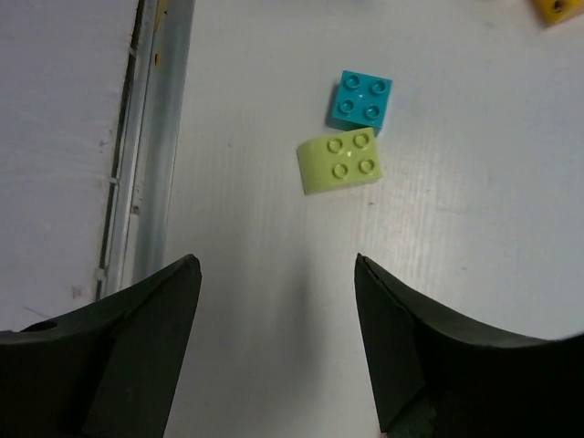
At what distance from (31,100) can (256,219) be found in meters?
0.18

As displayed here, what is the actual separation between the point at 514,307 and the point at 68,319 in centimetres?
24.0

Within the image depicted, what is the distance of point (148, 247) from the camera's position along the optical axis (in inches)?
9.41

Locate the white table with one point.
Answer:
(474, 202)

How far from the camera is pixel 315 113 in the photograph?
23.8cm

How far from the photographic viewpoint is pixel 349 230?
0.23 m

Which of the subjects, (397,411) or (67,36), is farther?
(67,36)

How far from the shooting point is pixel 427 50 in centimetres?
23.7

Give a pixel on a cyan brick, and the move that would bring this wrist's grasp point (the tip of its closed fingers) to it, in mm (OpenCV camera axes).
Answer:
(360, 99), offset (48, -93, 68)

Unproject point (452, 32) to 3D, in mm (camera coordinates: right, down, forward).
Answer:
(107, -128, 236)

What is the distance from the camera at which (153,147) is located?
0.24 meters

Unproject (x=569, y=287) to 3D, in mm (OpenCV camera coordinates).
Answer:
(174, 40, 222)

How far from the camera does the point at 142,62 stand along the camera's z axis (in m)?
0.25

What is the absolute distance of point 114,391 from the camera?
0.08 meters

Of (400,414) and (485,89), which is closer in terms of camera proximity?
(400,414)

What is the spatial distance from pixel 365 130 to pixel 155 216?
0.15 metres

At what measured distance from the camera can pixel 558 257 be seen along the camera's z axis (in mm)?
223
